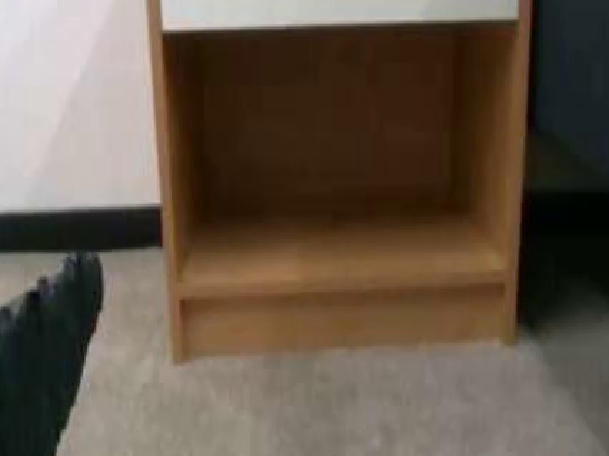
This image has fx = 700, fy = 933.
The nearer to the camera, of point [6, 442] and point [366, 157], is point [6, 442].
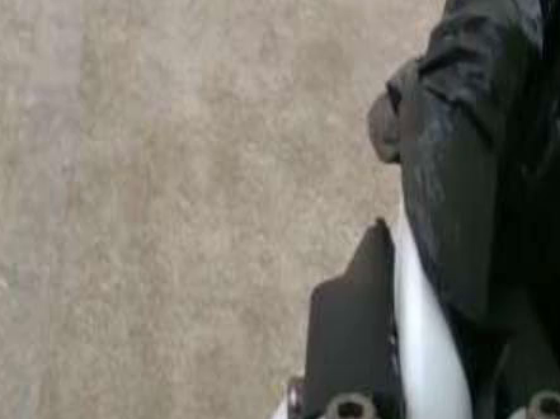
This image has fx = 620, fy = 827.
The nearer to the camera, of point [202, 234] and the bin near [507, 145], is the bin near [507, 145].
